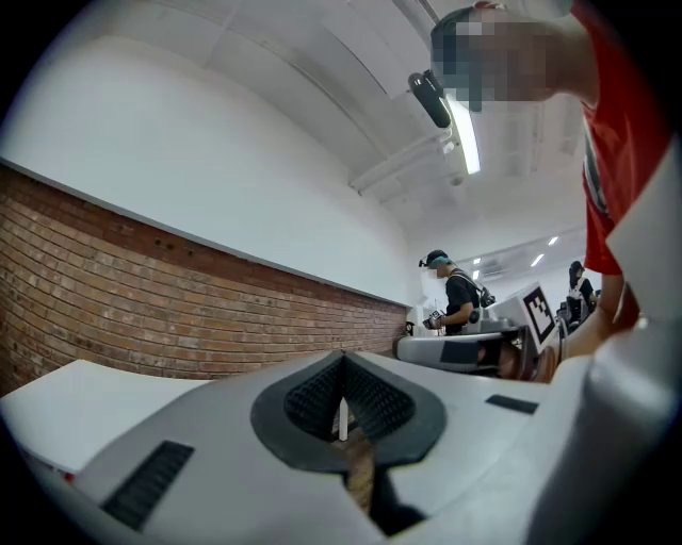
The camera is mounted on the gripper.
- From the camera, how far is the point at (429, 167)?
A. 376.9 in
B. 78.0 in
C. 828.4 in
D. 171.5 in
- B
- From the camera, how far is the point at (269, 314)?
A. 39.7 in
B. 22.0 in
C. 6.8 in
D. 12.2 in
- A
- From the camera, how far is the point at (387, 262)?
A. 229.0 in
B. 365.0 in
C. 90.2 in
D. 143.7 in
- C
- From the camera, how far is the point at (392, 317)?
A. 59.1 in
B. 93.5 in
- B
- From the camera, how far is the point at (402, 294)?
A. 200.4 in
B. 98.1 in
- B
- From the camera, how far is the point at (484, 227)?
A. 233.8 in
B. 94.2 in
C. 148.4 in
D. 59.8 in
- B
